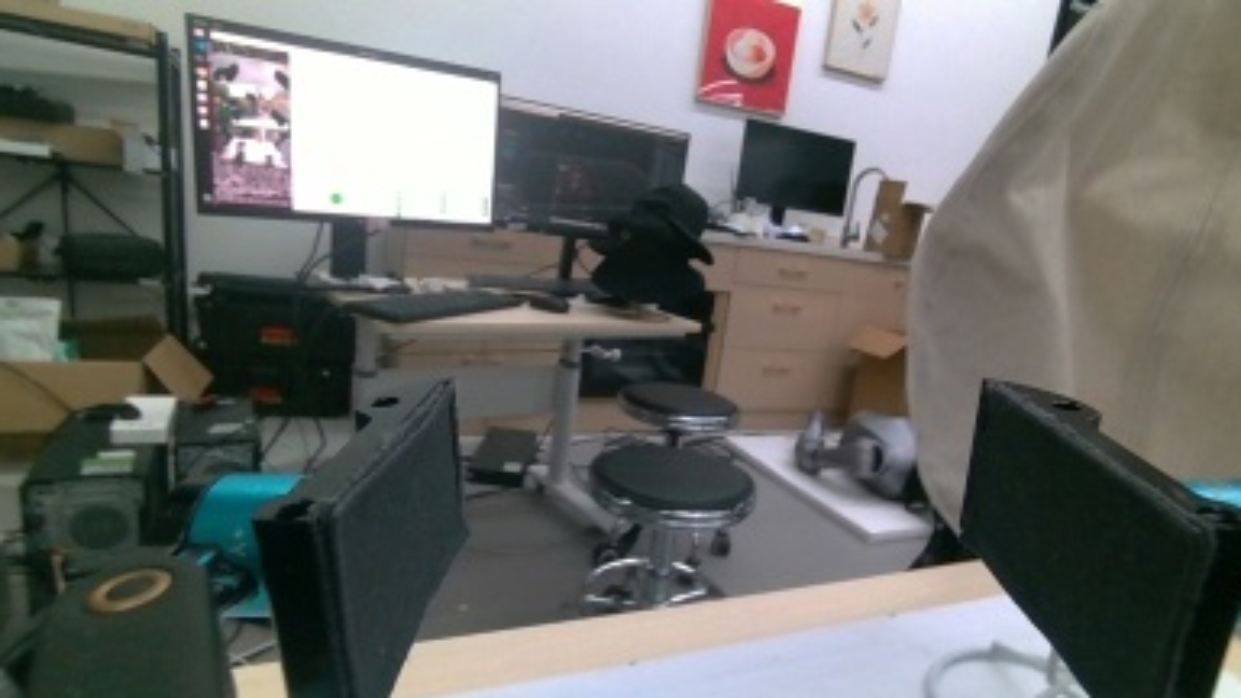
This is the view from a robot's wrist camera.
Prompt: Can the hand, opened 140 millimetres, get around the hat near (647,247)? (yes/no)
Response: No

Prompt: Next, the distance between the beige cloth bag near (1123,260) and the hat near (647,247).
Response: 141.5 centimetres

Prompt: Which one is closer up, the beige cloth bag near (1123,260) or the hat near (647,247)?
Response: The beige cloth bag

